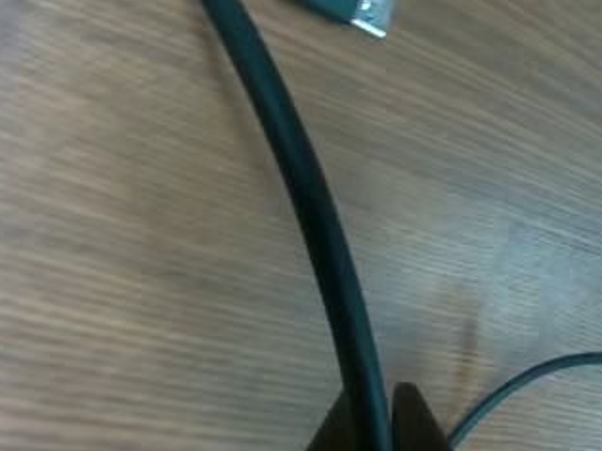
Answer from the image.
Input: What's the z-distance of point column 211, row 237 from the camera? Give it in meters. A rough figure will do. Return JSON.
Output: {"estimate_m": 0.17}
Input: In this picture, how far from the camera is point column 553, row 322? Give it in meters. A rough figure will do. Return JSON.
Output: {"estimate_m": 0.24}
Input: quick check: point column 247, row 415 or point column 16, row 348 closer to cam? Return JSON.
Output: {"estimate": "point column 16, row 348"}
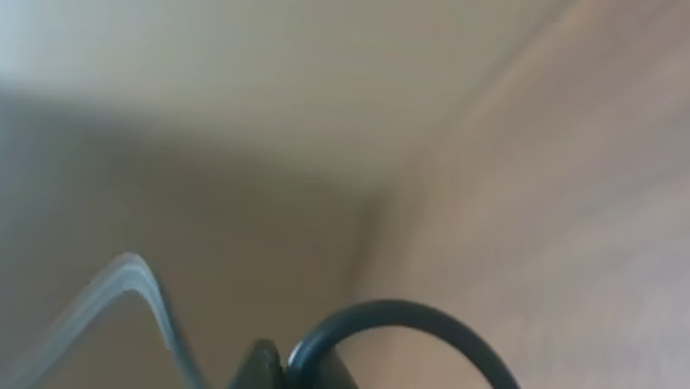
Input: What's the z-distance of point column 54, row 240 from the camera? Give it in meters. A rough figure will do. Return JSON.
Output: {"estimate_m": 1.07}
Input: In this picture, how far from the camera is point column 373, row 234? Give it in meters. A rough figure will do. Return JSON.
Output: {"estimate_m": 1.10}
Input: quick check: point column 504, row 226 or point column 101, row 175 closer to cam? Return JSON.
Output: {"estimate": "point column 504, row 226"}
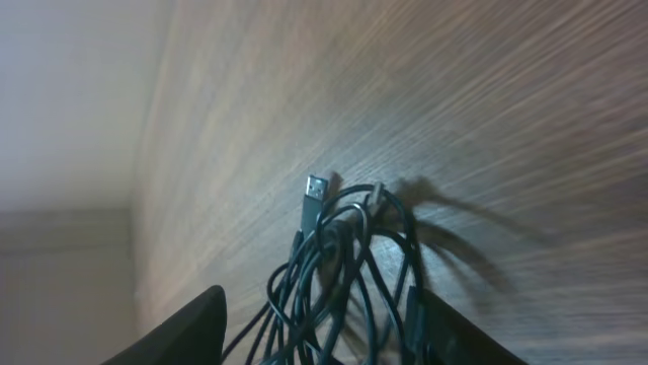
Input: What's the z-distance of point column 37, row 30 from the camera? Give it in meters. A rough figure will do. Return JSON.
Output: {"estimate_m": 0.48}
Input: In this picture, how far from the camera is point column 540, row 304? Give it in meters. A rough figure will do. Return JSON.
Output: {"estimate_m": 0.11}
Input: quick check: point column 516, row 244 or point column 359, row 64 closer to cam? Return JSON.
Output: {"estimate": "point column 516, row 244"}
